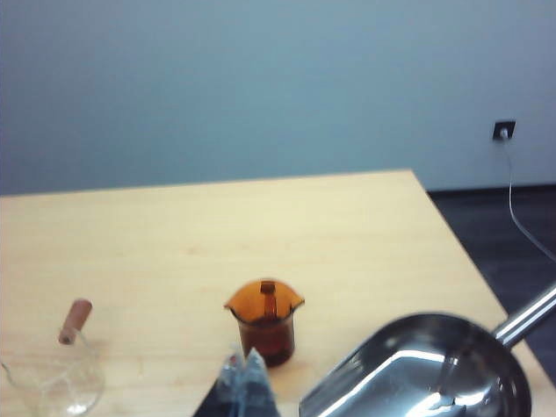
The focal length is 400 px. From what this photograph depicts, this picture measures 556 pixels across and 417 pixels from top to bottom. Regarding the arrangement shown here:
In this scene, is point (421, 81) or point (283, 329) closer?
point (283, 329)

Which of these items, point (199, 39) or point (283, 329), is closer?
point (283, 329)

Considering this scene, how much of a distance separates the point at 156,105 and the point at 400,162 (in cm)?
112.0

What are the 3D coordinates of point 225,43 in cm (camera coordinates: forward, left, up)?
(157.7, 20.7, 65.0)

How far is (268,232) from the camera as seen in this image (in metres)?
0.556

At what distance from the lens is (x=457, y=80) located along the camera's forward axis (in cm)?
164.7

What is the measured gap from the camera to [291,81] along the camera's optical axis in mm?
1644

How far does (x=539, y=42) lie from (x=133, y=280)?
1.787 m

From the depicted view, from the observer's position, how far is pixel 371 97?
1681 mm

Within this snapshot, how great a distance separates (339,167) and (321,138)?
0.172 m

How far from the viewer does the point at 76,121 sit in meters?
1.798

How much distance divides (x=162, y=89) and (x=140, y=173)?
17.76 inches

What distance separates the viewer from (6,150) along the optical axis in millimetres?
1901

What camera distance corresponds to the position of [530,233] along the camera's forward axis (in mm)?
1720

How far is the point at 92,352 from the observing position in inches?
15.74

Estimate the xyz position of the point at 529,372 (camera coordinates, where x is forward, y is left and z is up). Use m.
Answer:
(0.347, -0.219, -0.143)

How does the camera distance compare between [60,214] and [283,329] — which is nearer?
[283,329]
